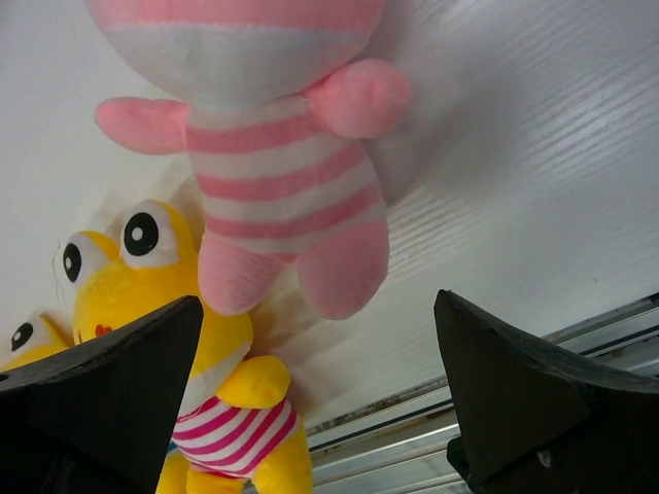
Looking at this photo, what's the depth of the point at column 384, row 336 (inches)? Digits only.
9.7
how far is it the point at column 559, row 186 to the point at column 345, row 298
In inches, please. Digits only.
4.4
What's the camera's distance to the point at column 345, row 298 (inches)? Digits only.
6.4
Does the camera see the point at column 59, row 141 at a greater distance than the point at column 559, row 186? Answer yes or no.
Yes
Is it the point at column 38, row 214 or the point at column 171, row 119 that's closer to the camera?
point at column 171, row 119
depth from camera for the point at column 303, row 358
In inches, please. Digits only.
10.8
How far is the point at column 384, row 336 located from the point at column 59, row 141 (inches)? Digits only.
9.5
